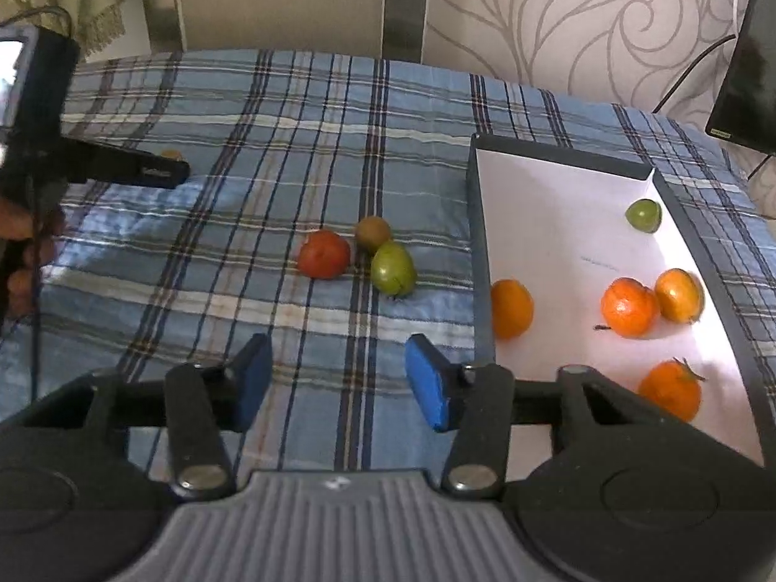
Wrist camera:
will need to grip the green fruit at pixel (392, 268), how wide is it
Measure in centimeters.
2.6 cm

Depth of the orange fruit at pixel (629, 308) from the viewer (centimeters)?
22.9 cm

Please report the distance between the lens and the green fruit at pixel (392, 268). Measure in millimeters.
268 mm

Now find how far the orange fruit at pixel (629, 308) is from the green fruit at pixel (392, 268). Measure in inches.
5.8 in

